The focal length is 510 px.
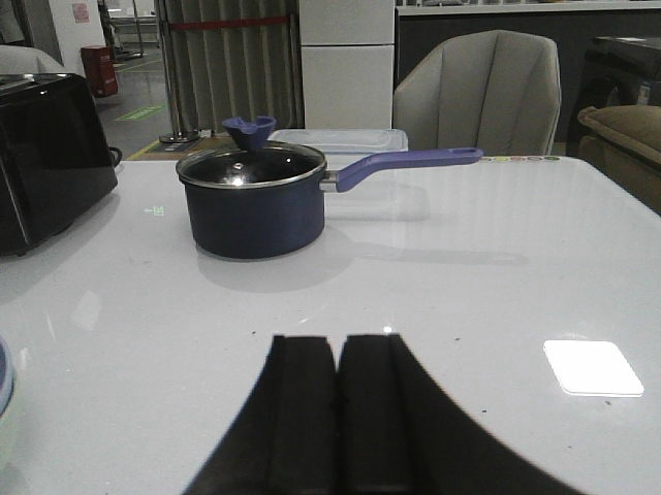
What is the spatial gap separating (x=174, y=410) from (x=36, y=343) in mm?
162

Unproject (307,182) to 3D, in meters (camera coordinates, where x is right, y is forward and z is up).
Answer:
(-0.022, 0.556, 0.059)

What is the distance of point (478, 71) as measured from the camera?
1554 mm

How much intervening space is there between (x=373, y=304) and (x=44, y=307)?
314 millimetres

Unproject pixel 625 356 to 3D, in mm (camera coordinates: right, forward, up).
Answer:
(235, 404, -95)

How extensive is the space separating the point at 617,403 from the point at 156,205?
1.965 feet

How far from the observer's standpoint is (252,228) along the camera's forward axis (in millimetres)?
548

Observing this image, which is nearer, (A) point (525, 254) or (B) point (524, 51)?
(A) point (525, 254)

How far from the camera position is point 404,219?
2.162ft

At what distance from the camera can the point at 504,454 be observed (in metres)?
0.075

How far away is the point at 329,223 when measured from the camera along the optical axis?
65.4cm

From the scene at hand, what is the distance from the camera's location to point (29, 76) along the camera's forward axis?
0.686 meters

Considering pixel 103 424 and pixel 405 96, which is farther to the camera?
pixel 405 96

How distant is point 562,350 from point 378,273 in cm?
18.8

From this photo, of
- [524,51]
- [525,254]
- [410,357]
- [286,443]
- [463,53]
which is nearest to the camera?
[286,443]

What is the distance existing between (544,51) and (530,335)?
1.197 meters

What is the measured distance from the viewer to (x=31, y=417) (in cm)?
36.2

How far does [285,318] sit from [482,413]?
188 mm

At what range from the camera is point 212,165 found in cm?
61.6

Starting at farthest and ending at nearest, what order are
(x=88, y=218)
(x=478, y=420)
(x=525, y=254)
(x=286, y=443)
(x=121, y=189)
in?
(x=121, y=189), (x=88, y=218), (x=525, y=254), (x=478, y=420), (x=286, y=443)

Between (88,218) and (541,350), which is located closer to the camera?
(541,350)

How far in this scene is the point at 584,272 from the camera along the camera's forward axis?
1.719 feet

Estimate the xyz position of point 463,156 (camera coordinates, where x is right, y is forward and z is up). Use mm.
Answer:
(151, 565, 88)
